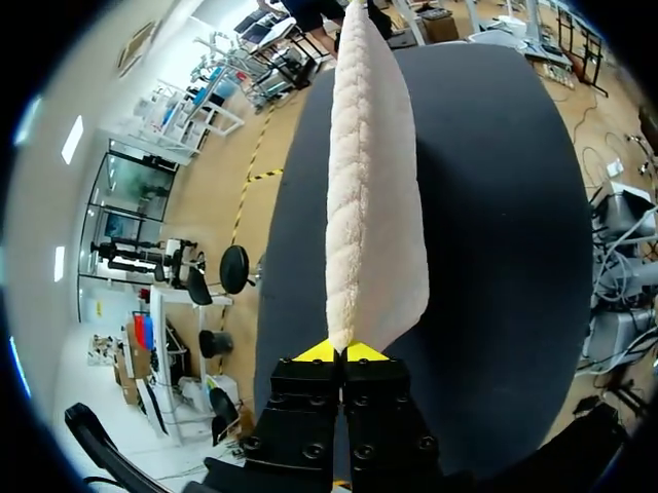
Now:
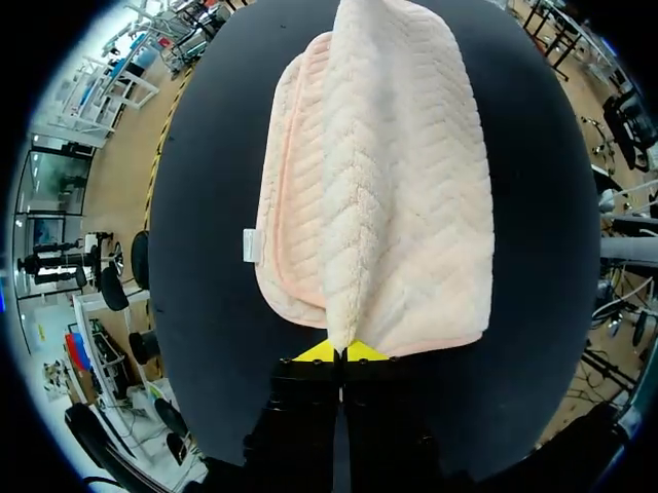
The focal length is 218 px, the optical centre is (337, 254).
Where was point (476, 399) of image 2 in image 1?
[474, 373]
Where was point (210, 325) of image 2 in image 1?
[309, 304]
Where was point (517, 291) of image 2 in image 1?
[501, 293]
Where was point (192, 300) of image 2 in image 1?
[300, 288]
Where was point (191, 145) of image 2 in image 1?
[304, 192]
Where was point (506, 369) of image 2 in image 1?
[496, 352]
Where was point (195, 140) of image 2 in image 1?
[307, 190]
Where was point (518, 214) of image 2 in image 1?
[502, 242]
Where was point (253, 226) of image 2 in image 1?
hidden
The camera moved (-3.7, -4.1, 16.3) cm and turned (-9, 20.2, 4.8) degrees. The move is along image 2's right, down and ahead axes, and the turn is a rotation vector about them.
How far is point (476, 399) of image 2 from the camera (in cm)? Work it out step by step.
Same point in image 1: (474, 373)
Lens distortion: too large to triangulate
Depth by eye ~ 16.5 cm
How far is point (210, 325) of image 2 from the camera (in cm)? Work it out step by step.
Same point in image 1: (309, 304)
Lens distortion: too large to triangulate
Depth by eye ~ 22.1 cm
